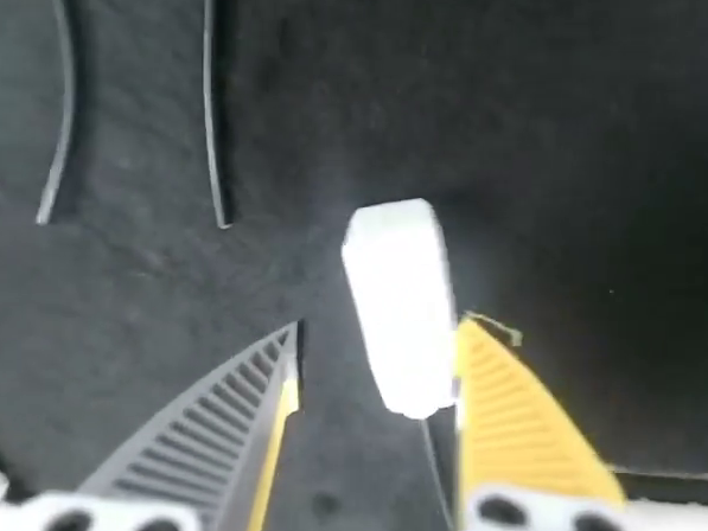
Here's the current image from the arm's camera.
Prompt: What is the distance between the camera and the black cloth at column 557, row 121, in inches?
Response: Roughly 5.4 in.

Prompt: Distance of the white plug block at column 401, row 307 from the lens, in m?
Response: Maybe 0.126 m.

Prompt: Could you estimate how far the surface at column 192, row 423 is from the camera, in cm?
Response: 9.5 cm from the camera.

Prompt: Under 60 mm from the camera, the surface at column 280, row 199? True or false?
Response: false

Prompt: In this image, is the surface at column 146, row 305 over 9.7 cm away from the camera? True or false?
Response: true

